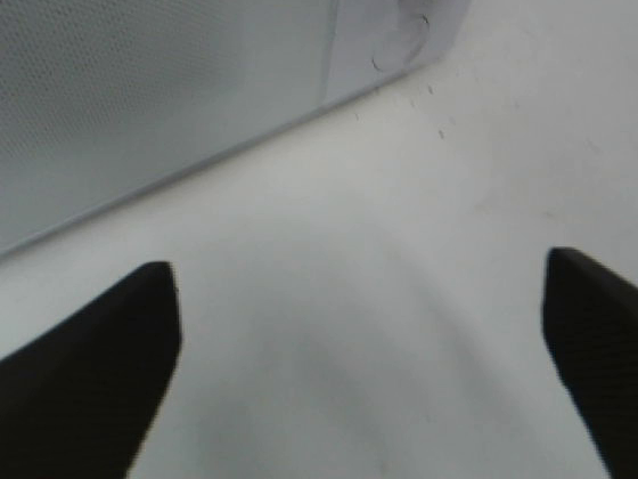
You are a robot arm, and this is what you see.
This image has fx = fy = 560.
Question: Given the gripper's current pointing direction, how far ahead of the fingertips is the microwave @ (161, 50)?
Answer: approx. 112 mm

Question: In the left-right direction, how far is the microwave @ (161, 50) from the fingers?
Answer: left by 73 mm

Question: Up or down, in the image from the gripper's camera, to point the fingers at the microwave @ (161, 50)?
Answer: up

